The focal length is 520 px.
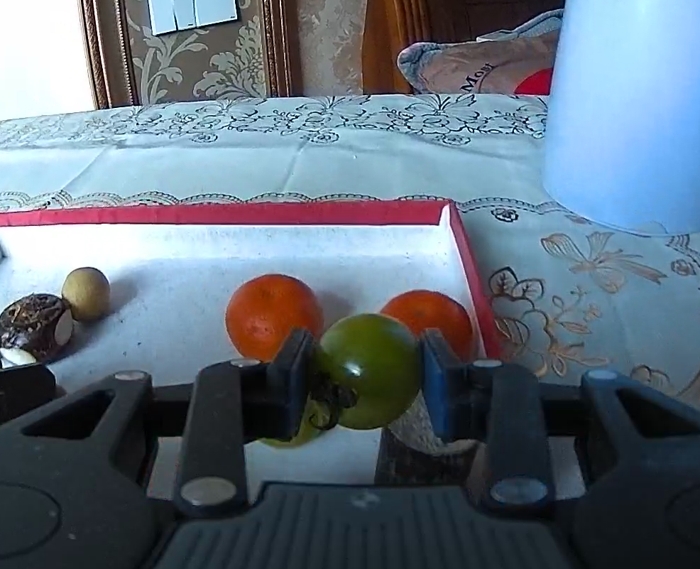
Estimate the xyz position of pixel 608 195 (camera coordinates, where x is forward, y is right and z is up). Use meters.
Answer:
(0.322, 0.173, 0.055)

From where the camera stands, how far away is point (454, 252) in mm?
280

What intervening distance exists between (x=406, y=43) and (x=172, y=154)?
79.5cm

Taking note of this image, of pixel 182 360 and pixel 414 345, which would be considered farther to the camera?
pixel 182 360

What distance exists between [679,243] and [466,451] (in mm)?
245

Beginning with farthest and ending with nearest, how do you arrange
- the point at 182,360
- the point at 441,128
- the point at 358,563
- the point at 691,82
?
the point at 441,128
the point at 691,82
the point at 182,360
the point at 358,563

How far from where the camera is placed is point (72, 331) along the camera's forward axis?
0.251 meters

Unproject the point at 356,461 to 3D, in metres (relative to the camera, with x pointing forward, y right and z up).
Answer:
(0.197, 0.002, -0.069)

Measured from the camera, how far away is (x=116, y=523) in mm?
52

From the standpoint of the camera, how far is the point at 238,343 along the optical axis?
0.743ft

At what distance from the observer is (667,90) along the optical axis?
272mm

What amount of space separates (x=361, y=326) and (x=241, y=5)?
975mm

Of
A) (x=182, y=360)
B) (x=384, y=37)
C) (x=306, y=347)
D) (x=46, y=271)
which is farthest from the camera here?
(x=384, y=37)

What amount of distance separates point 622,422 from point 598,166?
0.294 meters

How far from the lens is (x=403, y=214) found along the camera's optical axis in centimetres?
29.5

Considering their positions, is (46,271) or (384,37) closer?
(46,271)

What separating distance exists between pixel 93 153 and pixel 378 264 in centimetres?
34.0

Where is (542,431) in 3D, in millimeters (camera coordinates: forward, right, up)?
(72, 28, -22)

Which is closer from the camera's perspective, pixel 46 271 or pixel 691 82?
pixel 691 82

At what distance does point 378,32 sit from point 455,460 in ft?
3.726

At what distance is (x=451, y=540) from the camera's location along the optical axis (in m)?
0.052

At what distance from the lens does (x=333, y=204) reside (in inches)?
11.64

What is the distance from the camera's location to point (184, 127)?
20.71 inches
